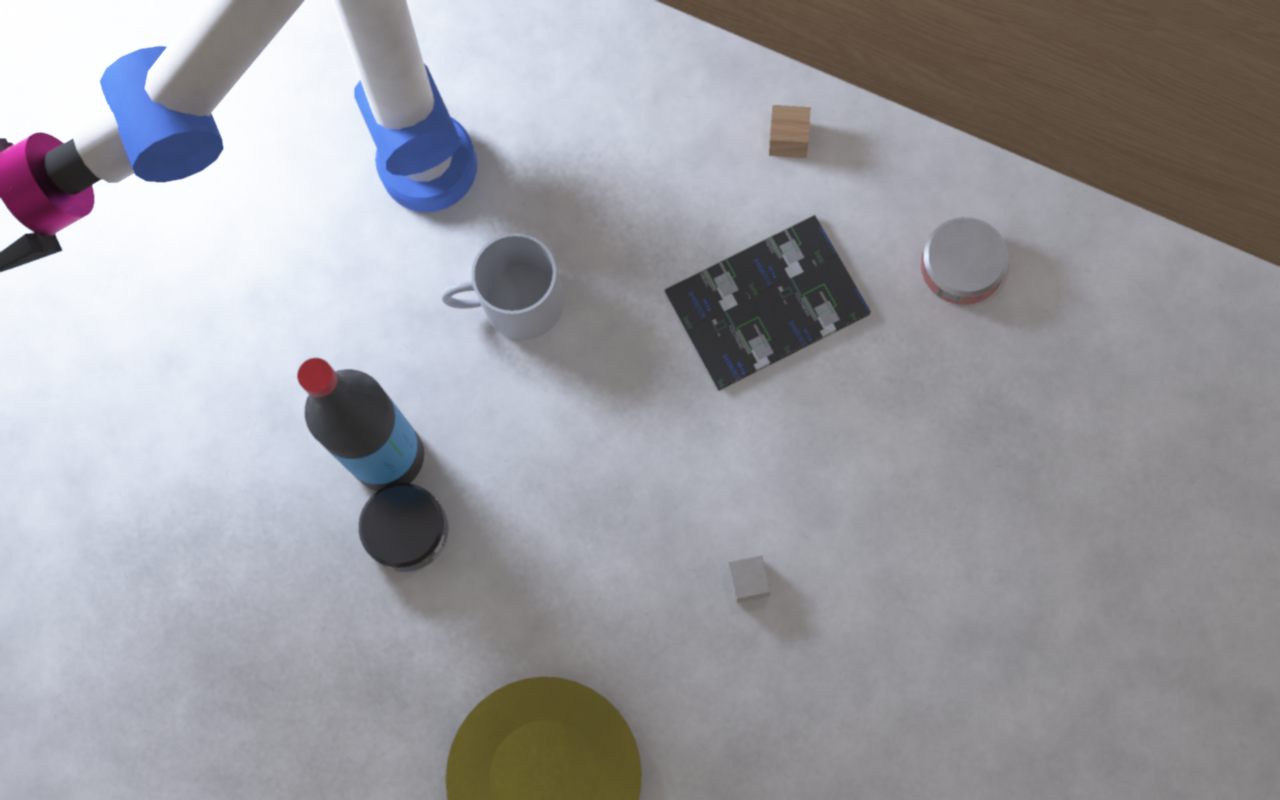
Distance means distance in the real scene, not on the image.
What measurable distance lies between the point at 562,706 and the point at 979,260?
0.61m

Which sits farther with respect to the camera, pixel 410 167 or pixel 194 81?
pixel 410 167

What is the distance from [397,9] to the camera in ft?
4.53

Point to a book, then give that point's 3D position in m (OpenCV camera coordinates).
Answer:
(767, 302), at (0.130, -0.100, 1.666)

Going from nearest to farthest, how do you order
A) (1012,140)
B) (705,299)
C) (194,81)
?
(194,81) < (705,299) < (1012,140)

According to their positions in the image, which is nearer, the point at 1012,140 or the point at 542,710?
the point at 542,710

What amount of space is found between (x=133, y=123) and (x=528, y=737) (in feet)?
2.21

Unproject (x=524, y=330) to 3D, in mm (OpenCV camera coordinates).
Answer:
(-117, -70, 1648)

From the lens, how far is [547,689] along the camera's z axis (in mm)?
1571

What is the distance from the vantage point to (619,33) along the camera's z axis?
5.783ft

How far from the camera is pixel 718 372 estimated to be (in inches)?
64.93

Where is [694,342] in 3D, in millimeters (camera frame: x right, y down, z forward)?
(55, -58, 1659)

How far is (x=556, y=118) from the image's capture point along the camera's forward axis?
5.711 feet

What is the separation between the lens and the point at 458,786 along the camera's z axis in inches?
61.10

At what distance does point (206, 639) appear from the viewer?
1615 mm

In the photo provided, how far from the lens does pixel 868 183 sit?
170.3cm

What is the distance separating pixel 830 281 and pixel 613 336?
0.23m

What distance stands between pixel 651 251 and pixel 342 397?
1.391 ft
